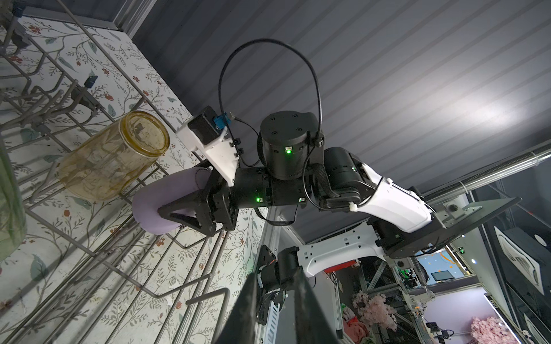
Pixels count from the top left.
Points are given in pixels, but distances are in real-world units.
> Could you work out the distance between the point at (500, 97) and the point at (361, 183)? Answer in a sentence.
The Euclidean distance from the point at (500, 97) to the point at (361, 183) measures 63.8 cm.
> The point at (361, 183) vs the point at (500, 97): is the first one farther from the camera? (Y/N)
N
> Answer this for the image: the point at (397, 154) closer to the camera than the point at (108, 254)? (Y/N)
N
> depth from camera for the point at (299, 44)
Tell me briefly.
The point at (299, 44) is at a depth of 55.5 cm.
> How much distance lies between the point at (299, 44) and the point at (397, 154), point to point? Answer in a sentence.
From the point at (299, 44) to the point at (397, 154) it is 46.4 cm.
